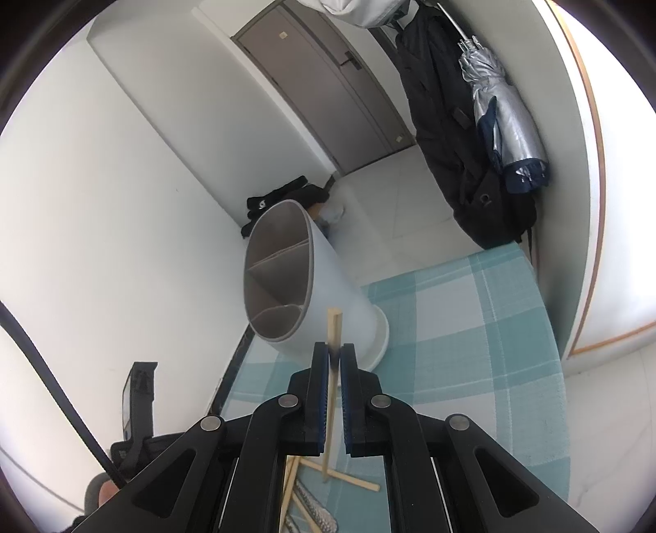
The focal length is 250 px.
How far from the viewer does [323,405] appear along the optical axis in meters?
0.08

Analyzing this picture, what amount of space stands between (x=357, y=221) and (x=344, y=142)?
1.22 metres

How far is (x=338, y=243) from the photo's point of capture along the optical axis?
1469 millimetres

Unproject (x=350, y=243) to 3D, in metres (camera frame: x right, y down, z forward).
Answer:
(0.083, -0.230, 1.391)

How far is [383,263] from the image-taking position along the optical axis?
1.10 m

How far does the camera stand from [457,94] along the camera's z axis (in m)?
0.25

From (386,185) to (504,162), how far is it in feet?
5.12

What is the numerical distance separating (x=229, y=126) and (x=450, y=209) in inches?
61.40

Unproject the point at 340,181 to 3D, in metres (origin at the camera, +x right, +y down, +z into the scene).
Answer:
(0.056, -1.042, 2.411)

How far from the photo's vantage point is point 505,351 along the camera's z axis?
0.18 metres

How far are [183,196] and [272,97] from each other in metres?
1.60

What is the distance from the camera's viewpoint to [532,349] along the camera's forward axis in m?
0.17

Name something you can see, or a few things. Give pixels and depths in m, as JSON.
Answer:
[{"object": "hanging black coat", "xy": [451, 143], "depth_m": 0.309}, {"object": "grey door", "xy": [328, 81], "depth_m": 1.759}, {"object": "holder", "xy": [328, 295], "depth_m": 0.210}, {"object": "folded umbrella", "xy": [504, 118], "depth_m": 0.205}]

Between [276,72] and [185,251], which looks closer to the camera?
[185,251]

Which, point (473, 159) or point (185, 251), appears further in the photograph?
point (185, 251)

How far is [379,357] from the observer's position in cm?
25.3

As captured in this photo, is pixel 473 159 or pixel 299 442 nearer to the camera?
pixel 299 442

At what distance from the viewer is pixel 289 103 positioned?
196.9 centimetres
